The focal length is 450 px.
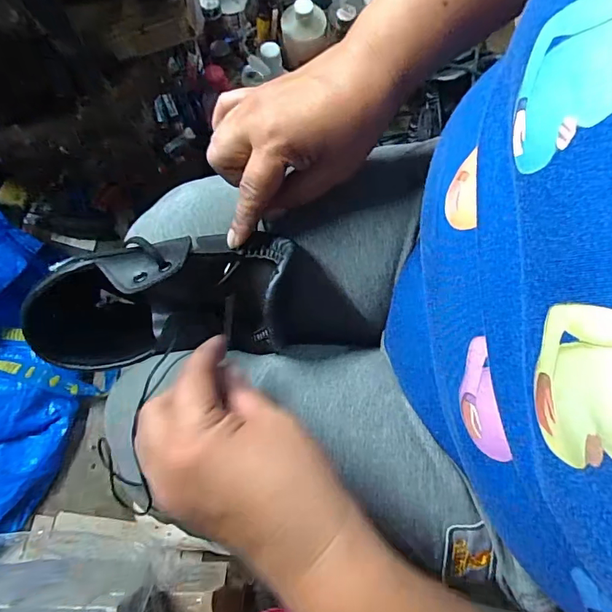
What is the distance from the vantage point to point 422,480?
272mm

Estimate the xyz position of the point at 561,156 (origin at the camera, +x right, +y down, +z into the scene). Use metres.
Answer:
(0.082, -0.048, 0.143)

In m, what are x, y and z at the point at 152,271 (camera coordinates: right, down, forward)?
(-0.095, -0.021, 0.276)

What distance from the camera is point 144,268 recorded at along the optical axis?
0.912 ft

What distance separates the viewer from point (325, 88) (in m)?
0.260

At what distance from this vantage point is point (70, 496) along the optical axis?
67.7 cm

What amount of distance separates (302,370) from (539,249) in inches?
7.37

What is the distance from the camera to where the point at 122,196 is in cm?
74.4

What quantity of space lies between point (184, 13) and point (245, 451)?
0.480m

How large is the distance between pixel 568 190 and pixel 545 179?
10 mm

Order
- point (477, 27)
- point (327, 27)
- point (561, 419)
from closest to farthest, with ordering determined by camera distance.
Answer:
point (561, 419)
point (477, 27)
point (327, 27)

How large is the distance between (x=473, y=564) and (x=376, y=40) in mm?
316

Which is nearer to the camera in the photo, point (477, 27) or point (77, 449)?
point (477, 27)

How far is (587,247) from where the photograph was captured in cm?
13.4

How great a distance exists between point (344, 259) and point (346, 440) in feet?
0.404

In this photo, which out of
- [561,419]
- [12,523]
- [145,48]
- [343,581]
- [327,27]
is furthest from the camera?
[327,27]

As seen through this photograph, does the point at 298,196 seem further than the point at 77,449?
No

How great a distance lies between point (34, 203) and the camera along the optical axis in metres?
0.710

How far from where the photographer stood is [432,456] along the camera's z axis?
10.86 inches

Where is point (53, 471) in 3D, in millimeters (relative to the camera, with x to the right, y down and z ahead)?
(-378, 248, 668)

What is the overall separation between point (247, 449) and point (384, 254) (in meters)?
0.175

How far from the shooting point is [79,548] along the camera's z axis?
0.662m

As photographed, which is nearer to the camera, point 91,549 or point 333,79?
point 333,79
